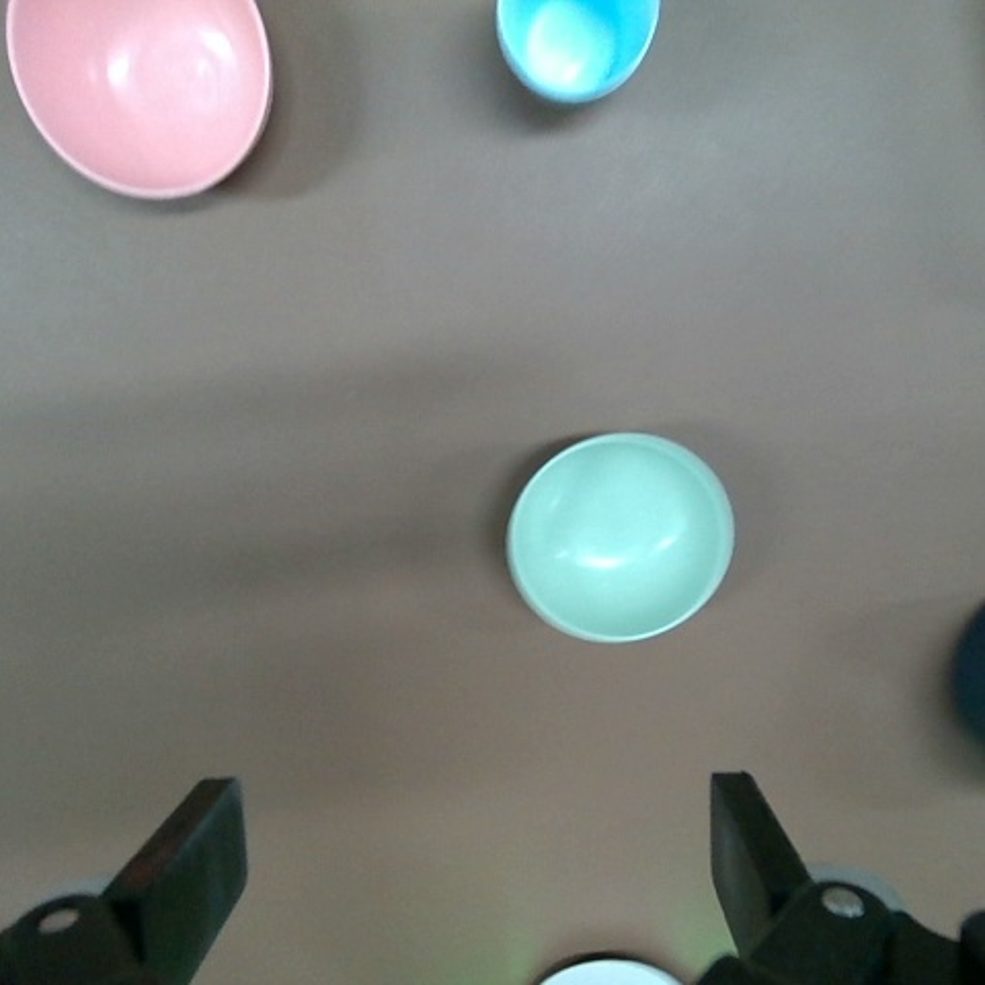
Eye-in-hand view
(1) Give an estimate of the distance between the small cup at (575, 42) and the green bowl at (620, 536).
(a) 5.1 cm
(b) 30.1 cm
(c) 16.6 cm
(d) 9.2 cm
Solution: b
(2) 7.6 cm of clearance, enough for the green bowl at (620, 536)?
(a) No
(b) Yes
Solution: a
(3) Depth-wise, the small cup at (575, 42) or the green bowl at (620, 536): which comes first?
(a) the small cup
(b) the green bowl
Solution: a
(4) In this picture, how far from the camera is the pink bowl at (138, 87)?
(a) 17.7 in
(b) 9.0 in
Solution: a
